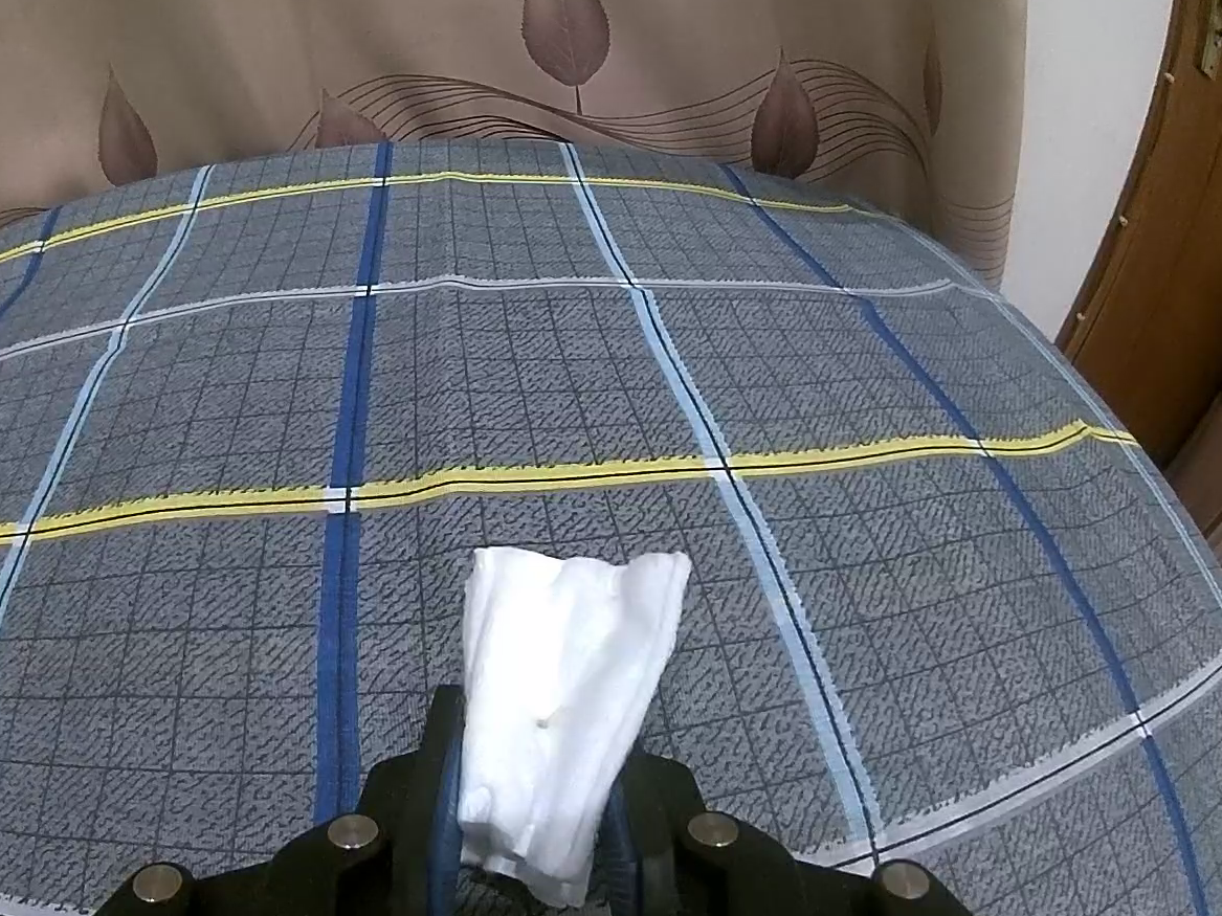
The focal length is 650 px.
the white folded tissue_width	2.9 cm
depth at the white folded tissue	10.9 cm
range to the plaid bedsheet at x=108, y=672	12.6 cm
